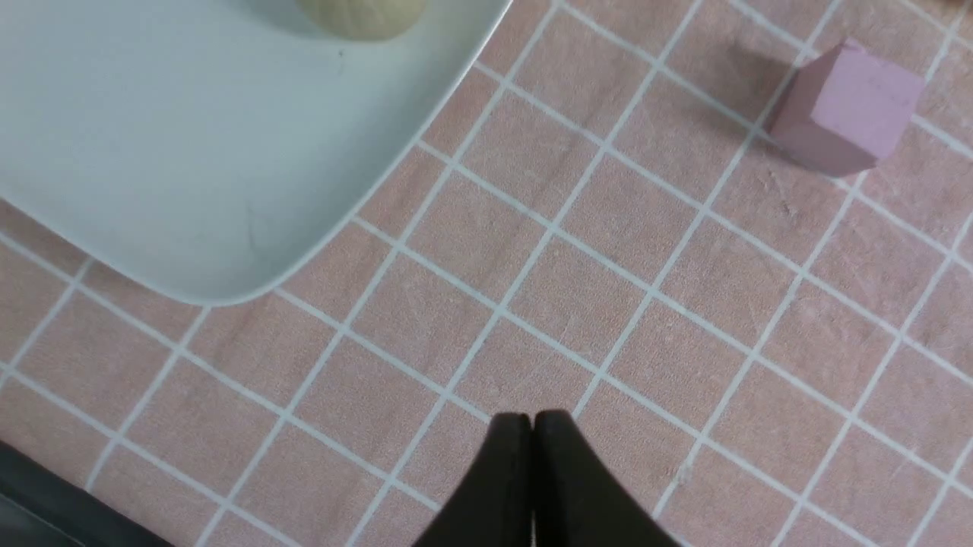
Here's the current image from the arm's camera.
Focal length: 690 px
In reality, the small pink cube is 5.0 centimetres wide.
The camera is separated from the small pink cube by 25.5 centimetres.
